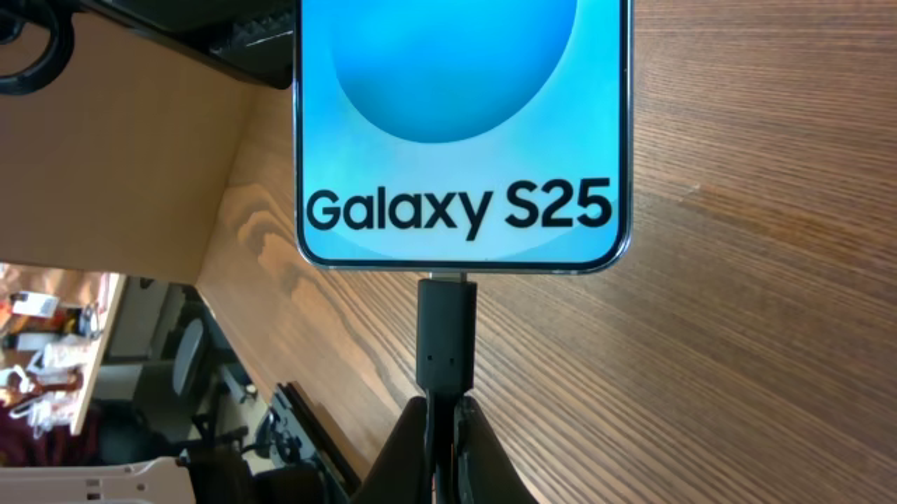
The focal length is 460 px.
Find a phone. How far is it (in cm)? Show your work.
Pixel: (463, 140)
Opposite edges: (296, 137), (631, 137)
Apparent size = 631 − 296 = 335 px
Physical size ≈ 6.8 cm
Distance from the camera = focal length × physical size / apparent size = 460 × 6.8 / 335 = 9.3 cm
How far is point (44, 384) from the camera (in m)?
1.810
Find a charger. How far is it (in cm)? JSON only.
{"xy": [444, 331], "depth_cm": 9.2}
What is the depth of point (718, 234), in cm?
26.8
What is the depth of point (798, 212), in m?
0.243
